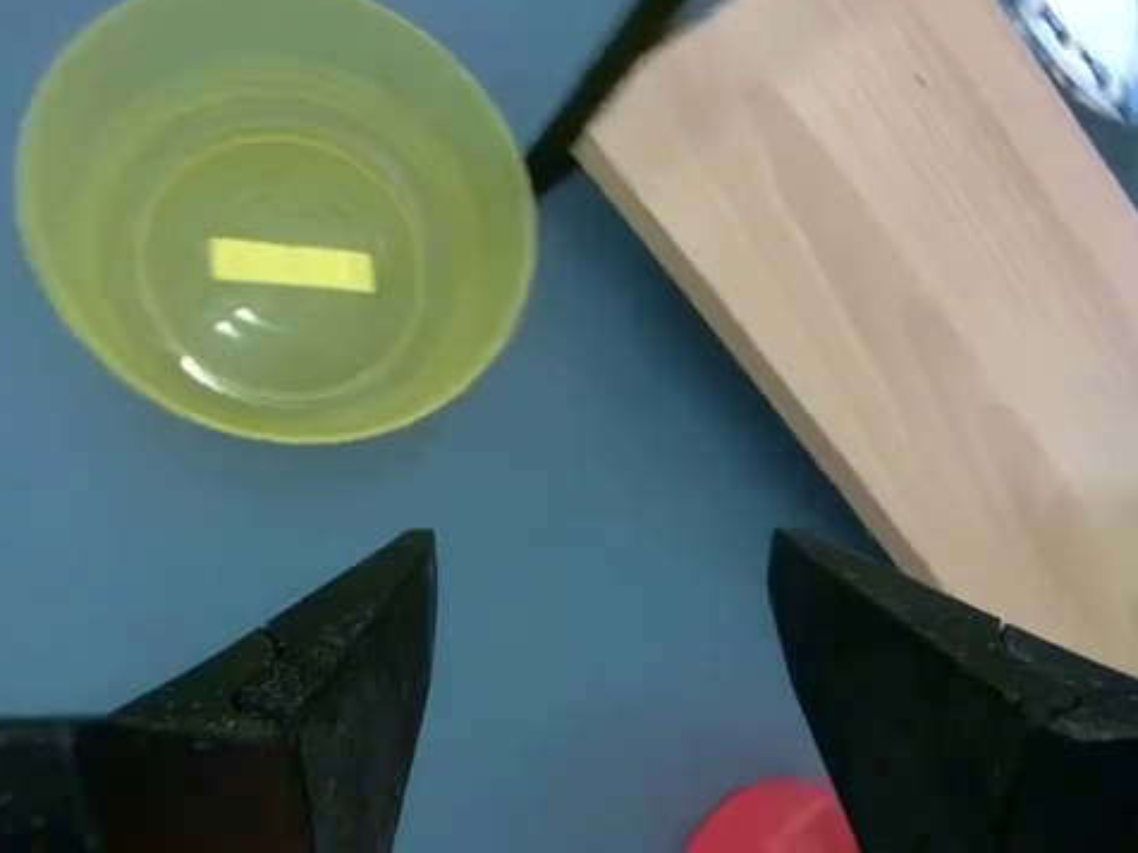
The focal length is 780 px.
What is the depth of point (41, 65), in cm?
21.6
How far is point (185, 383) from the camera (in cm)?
21.3
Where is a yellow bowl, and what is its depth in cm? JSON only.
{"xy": [280, 209], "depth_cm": 23.3}
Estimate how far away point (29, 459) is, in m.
0.20
